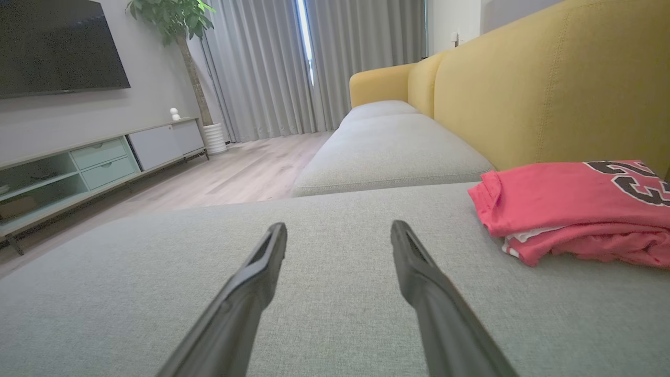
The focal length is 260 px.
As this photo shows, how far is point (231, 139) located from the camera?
13.206ft

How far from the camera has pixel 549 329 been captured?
0.190m

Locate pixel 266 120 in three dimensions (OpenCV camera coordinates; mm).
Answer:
(-1020, -1317, 3825)

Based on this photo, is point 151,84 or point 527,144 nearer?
point 527,144

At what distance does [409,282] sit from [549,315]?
19.7 centimetres

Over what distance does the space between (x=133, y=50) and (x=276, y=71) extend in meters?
1.627

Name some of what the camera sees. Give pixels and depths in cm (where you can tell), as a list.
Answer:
- red jersey [555, 204]: 25.6 cm
- number [627, 183]

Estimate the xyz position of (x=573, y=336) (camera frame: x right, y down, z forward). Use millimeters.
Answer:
(176, 95, 182)

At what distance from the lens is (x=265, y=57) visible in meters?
3.466

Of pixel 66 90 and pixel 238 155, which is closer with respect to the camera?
pixel 66 90

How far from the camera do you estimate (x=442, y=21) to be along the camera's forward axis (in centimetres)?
230.8

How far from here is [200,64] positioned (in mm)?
3493

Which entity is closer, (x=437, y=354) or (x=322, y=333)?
(x=437, y=354)

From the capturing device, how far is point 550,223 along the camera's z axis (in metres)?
0.240

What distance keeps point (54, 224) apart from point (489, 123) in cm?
264.3

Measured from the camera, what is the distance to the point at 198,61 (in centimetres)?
344.4

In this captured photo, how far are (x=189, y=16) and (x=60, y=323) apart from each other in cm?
348.6

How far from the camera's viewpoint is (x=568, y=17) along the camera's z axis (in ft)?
1.473
